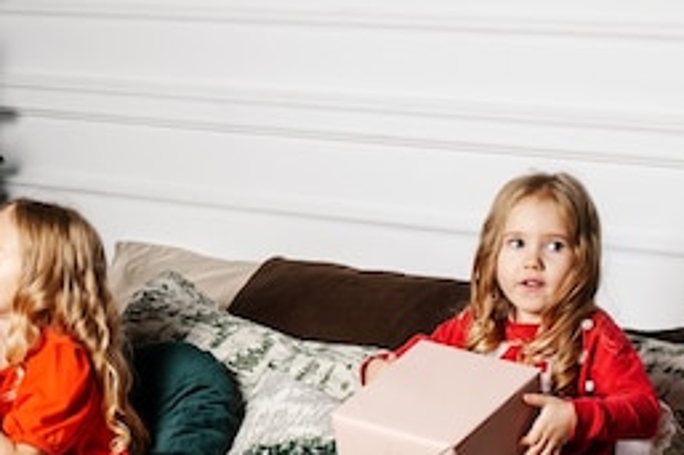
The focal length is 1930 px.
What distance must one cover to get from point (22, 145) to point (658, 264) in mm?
1652

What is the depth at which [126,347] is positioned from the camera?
330cm

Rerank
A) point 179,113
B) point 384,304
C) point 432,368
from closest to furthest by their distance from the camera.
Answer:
point 432,368
point 384,304
point 179,113

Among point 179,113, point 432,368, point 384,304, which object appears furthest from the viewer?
point 179,113

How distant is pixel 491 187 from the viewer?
12.9ft

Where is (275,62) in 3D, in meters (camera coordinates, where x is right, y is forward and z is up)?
(-0.14, 4.21, 0.36)

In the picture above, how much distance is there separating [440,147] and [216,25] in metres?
0.63

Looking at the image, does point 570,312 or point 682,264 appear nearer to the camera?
point 570,312

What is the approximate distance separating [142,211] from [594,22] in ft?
4.02

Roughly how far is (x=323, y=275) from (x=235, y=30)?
2.40 feet

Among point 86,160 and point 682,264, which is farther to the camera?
point 86,160

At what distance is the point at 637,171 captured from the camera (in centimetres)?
377

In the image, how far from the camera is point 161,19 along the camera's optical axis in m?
4.37

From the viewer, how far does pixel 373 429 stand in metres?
2.73

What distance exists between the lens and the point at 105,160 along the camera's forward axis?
4.51 m

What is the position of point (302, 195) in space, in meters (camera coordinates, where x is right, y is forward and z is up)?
(-0.09, 4.20, 0.07)

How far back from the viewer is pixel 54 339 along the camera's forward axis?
3020 mm

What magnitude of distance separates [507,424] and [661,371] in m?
0.59

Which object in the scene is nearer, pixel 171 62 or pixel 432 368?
pixel 432 368

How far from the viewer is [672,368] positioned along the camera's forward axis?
328 cm

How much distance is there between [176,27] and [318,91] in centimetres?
42

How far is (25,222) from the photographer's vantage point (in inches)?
119

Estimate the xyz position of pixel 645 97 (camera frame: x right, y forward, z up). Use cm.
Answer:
(58, 375, 25)
